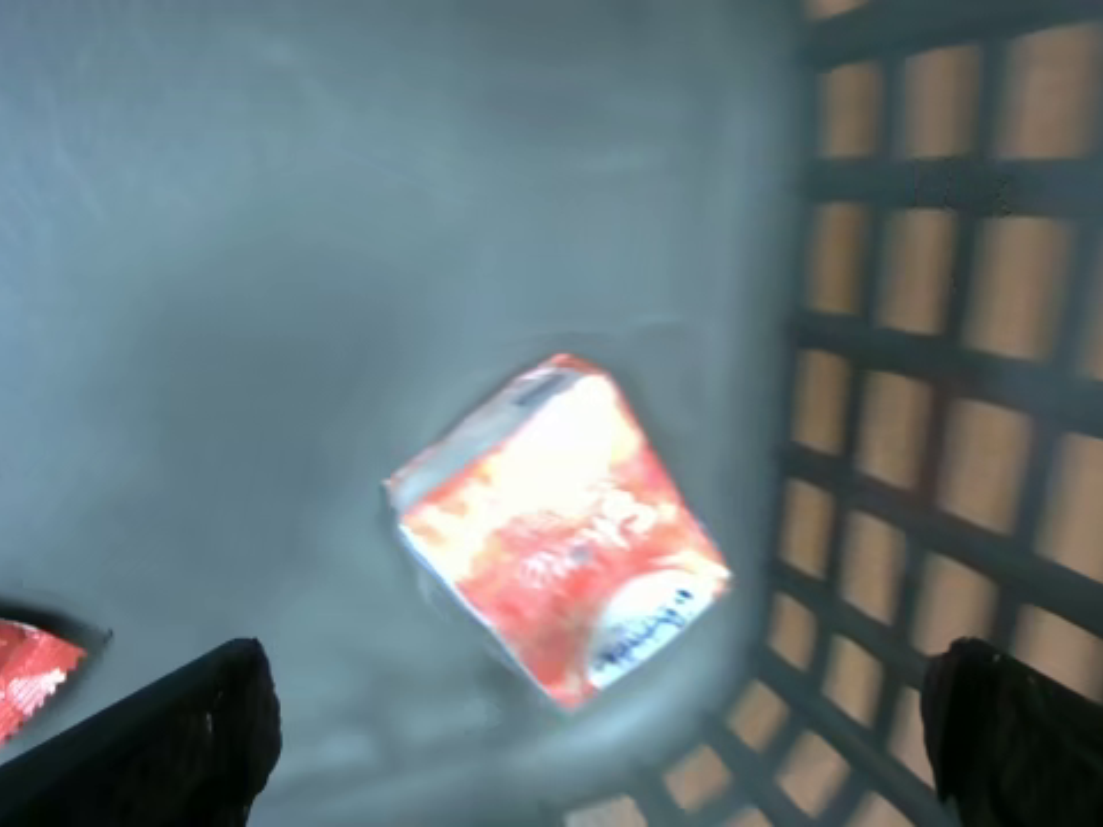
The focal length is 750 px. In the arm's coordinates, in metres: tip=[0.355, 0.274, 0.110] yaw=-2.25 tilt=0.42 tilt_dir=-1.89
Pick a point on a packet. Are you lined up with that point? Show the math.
Packet: at (548, 524)
Going straight down, the gripper lands at: (485, 485)
Offset right in the picture ≈ 0.013 m
Offset up in the picture ≈ -0.011 m
Picture right, in the arm's axes = (cos(yaw), sin(yaw)) = (cos(-2.25), sin(-2.25)) = (-0.628, -0.778)
Picture up, in the arm's axes = (-sin(yaw), cos(yaw)) = (0.778, -0.628)
Move = offset right · picture right + offset up · picture up = 0.013 · (-0.628, -0.778) + (-0.011) · (0.778, -0.628) = (-0.017, -0.003) m
Target = tip + move = (0.355, 0.274) + (-0.017, -0.003) = (0.338, 0.271) m
Length of the move = √((-0.017)² + (-0.003)²) = 0.017 m
Lined up (within 0.02 m)? 0.017 < 0.02, so yes
